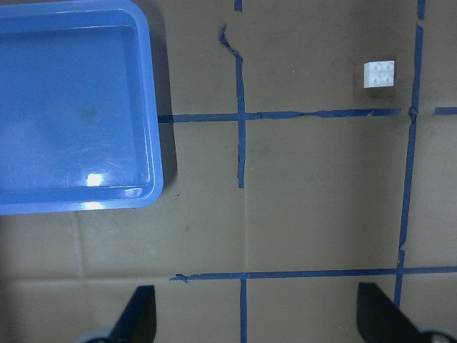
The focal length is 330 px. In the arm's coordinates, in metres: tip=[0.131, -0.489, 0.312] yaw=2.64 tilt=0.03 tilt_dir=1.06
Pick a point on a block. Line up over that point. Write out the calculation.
Block: at (380, 71)
Going straight down, the gripper lands at: (238, 180)
Gap right in the image ≈ 0.183 m
Gap up in the image ≈ 0.143 m
Image right, in the arm's axes = (cos(yaw), sin(yaw)) = (cos(2.64), sin(2.64)) = (-0.877, 0.481)
Image up, in the arm's axes = (-sin(yaw), cos(yaw)) = (-0.481, -0.877)
Move = gap right × image right + gap up × image up = 0.183 × (-0.877, 0.481) + 0.143 × (-0.481, -0.877) = (-0.229, -0.037) m
Target = tip + move = (0.131, -0.489) + (-0.229, -0.037) = (-0.098, -0.526) m
Length of the move = √((-0.229)² + (-0.037)²) = 0.232 m
Lined up before the move (within 0.02 m)? 0.232 ≥ 0.02, so no
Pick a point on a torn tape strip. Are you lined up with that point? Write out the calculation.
Torn tape strip: at (440, 111)
Going straight down, the gripper lands at: (238, 180)
Gap right in the image ≈ 0.279 m
Gap up in the image ≈ 0.092 m
Image right, in the arm's axes = (cos(yaw), sin(yaw)) = (cos(2.64), sin(2.64)) = (-0.877, 0.481)
Image up, in the arm's axes = (-sin(yaw), cos(yaw)) = (-0.481, -0.877)
Move = gap right × image right + gap up × image up = 0.279 × (-0.877, 0.481) + 0.092 × (-0.481, -0.877) = (-0.289, 0.054) m
Target = tip + move = (0.131, -0.489) + (-0.289, 0.054) = (-0.158, -0.435) m
Length of the move = √((-0.289)² + 0.054²) = 0.294 m
Lined up (within 0.02 m)? 0.294 ≥ 0.02, so no
